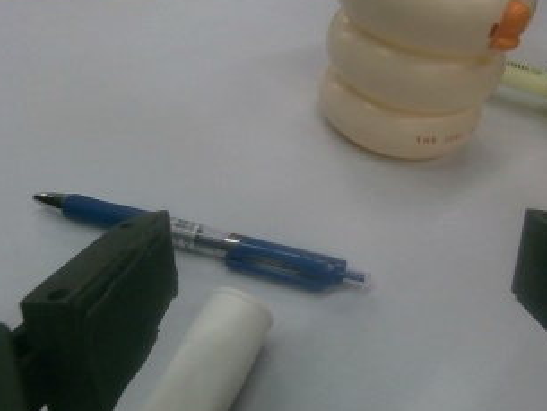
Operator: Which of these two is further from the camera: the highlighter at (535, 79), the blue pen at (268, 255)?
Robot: Depth comparison of the highlighter at (535, 79) and the blue pen at (268, 255): the farther is the highlighter.
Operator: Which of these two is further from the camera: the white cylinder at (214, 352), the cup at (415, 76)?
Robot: Depth comparison of the white cylinder at (214, 352) and the cup at (415, 76): the farther is the cup.
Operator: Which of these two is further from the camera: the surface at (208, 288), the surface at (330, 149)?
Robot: Depth comparison of the surface at (208, 288) and the surface at (330, 149): the farther is the surface at (330, 149).
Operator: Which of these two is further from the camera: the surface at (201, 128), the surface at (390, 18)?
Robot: Depth comparison of the surface at (201, 128) and the surface at (390, 18): the farther is the surface at (201, 128).
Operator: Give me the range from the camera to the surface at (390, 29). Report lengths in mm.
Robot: The range from the camera to the surface at (390, 29) is 177mm.
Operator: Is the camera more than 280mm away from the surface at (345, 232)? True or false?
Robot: false
